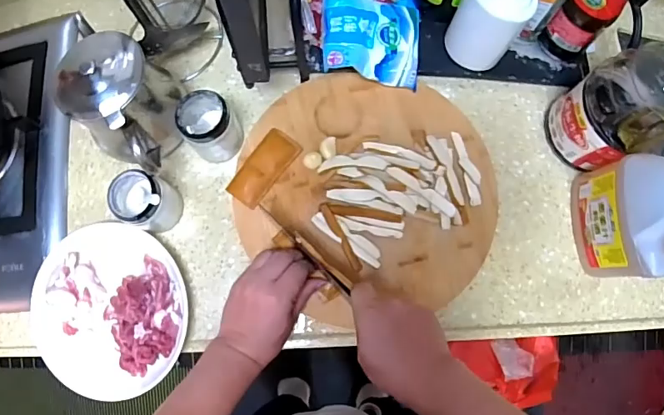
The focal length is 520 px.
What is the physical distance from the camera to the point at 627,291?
0.646 meters

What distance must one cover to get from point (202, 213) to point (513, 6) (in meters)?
0.454

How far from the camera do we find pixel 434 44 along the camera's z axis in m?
0.651

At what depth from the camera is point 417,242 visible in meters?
0.623

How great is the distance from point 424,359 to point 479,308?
0.201 m

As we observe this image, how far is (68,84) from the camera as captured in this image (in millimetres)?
485

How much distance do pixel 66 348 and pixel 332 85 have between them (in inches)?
19.05

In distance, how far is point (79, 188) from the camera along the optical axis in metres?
0.652

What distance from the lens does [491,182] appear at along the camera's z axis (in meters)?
0.636

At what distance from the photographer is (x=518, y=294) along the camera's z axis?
0.634 metres

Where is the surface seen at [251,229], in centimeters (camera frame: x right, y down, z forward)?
(-9.9, 2.6, 62.8)

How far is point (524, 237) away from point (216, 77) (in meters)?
0.460

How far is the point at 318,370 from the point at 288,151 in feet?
2.975

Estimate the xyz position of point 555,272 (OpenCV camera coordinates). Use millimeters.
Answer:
(300, 76, 641)

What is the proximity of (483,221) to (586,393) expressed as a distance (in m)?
1.256

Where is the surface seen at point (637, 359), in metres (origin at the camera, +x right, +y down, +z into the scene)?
(1.056, 0.458, 1.474)

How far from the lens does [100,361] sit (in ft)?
1.939

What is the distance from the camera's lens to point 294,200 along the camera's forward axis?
629mm
